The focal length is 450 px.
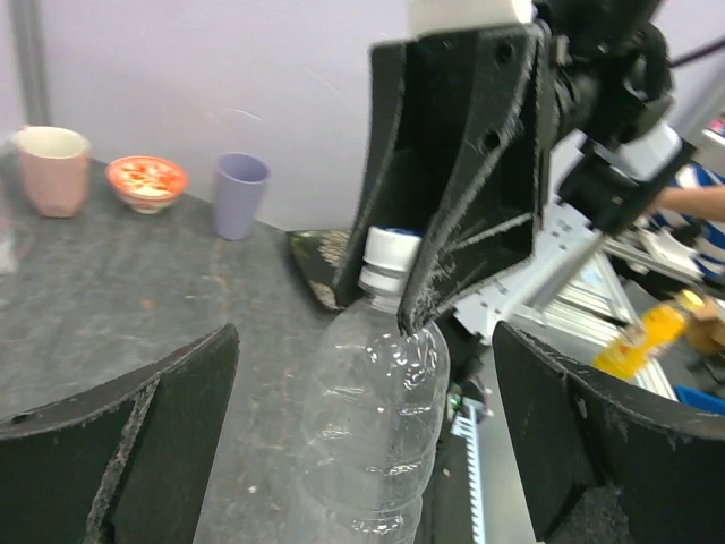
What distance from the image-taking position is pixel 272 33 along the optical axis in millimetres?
679

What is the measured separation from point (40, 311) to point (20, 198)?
22.9 centimetres

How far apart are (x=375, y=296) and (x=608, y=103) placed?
0.207 metres

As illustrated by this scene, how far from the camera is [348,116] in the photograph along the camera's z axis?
74.7cm

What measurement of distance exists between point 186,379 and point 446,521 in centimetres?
51.9

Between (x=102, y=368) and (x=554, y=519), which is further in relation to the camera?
(x=102, y=368)

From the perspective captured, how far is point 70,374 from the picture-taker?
0.498m

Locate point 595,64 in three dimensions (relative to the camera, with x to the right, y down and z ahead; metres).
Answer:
(0.132, -0.122, 0.256)

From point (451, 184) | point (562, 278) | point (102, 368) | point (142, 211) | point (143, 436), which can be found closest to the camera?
point (143, 436)

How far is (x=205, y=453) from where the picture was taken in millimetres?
119

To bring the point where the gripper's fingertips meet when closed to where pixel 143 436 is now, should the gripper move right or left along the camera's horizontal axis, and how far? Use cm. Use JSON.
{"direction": "left", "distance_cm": 4.3}

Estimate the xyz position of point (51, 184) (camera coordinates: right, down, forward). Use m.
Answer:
(-0.439, -0.124, 0.606)

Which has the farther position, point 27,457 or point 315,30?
point 315,30

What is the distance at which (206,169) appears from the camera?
830mm

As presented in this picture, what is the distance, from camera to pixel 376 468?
18.6 centimetres

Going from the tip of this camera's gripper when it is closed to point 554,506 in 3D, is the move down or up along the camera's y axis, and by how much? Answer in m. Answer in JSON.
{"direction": "down", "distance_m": 0.035}

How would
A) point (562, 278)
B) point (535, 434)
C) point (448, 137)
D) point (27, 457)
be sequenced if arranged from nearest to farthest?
point (27, 457), point (535, 434), point (448, 137), point (562, 278)

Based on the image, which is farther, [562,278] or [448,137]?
[562,278]

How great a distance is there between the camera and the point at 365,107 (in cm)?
73.4

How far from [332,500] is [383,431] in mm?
38

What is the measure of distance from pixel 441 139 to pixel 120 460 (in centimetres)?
18.4

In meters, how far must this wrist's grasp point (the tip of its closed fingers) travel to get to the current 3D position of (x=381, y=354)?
0.036

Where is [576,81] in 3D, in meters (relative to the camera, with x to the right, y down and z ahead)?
(0.114, -0.106, 0.242)

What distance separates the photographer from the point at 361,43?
677 millimetres

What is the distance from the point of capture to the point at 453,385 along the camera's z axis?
67.4 cm

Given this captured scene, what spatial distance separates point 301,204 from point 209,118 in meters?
0.221

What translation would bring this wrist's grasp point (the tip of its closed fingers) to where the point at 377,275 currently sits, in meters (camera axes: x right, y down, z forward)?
(0.005, -0.018, 0.036)
